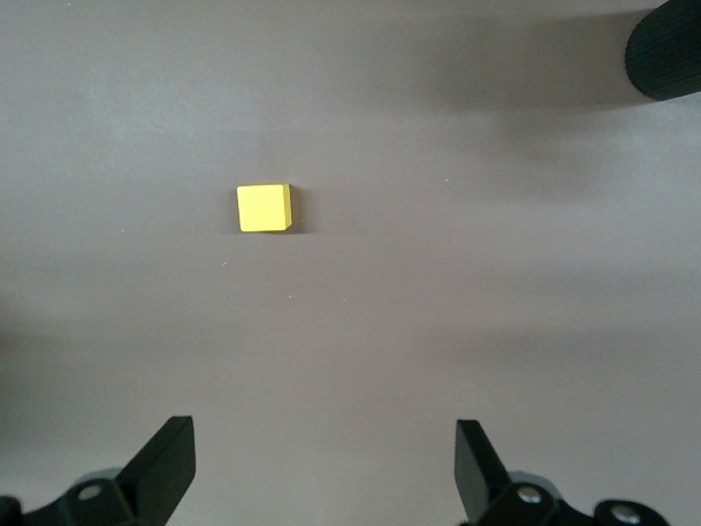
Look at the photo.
### From the surface at (220, 18), how far is the black cylinder at (678, 43) (inches)?
~17.7 inches

### how far away is the yellow block at (266, 207) from the camera in this shot
I need it in inches.
~18.9 inches

### Which is at less depth: the black cylinder at (678, 43) or the surface at (526, 493)?
The surface at (526, 493)

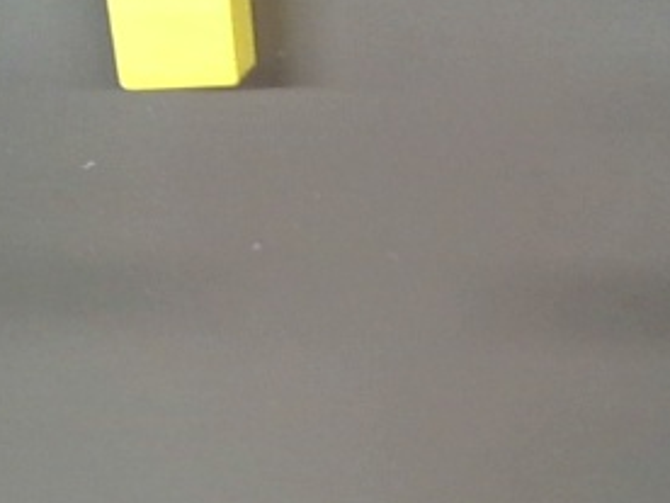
### From the surface at (134, 297), how far is the block at (178, 23) (inches)?
~6.2 inches

### how far away is the block at (178, 23) from the camera in this shot
I need it in inches.
~14.9 inches

### Which is at less depth: the surface at (370, 66) or the surface at (360, 465)?
The surface at (370, 66)

